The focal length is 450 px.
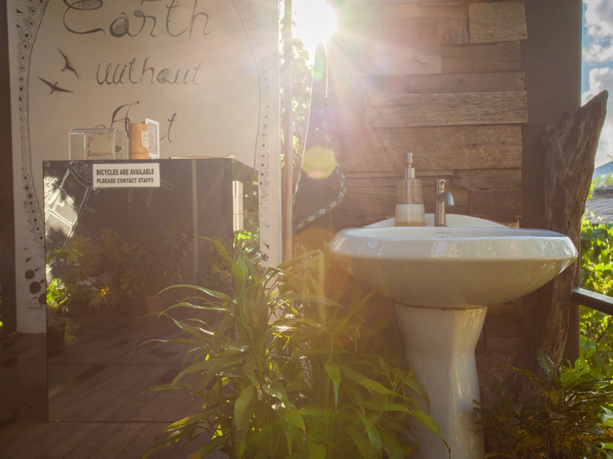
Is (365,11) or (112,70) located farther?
(112,70)

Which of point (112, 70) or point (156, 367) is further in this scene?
point (112, 70)

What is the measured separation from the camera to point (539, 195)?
1.58m

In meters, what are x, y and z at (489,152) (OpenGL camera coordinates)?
(0.64, 0.27, -1.56)

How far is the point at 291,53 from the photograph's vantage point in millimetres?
2461

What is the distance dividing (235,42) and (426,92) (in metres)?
1.60

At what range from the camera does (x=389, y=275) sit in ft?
3.30

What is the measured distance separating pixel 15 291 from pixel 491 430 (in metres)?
3.11

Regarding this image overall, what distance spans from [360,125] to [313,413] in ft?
3.24

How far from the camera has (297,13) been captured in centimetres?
293

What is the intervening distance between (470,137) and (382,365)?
858 millimetres

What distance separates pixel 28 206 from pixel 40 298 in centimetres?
62

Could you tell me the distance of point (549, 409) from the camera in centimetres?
121

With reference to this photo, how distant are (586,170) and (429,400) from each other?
889 mm

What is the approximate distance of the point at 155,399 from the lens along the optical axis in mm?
1885

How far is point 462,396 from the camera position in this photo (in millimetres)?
1166

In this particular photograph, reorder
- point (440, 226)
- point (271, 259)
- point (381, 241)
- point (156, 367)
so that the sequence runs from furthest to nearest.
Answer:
1. point (271, 259)
2. point (156, 367)
3. point (440, 226)
4. point (381, 241)

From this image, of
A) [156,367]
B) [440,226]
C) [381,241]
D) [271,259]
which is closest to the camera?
[381,241]

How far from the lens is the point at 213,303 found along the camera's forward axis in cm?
137

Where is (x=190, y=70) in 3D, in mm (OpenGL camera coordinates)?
(-726, 997, -2835)

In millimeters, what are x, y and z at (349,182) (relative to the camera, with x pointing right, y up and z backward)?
(158, 169, -1630)

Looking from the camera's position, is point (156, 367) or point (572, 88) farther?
point (156, 367)

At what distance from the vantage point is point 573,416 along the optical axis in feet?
3.82
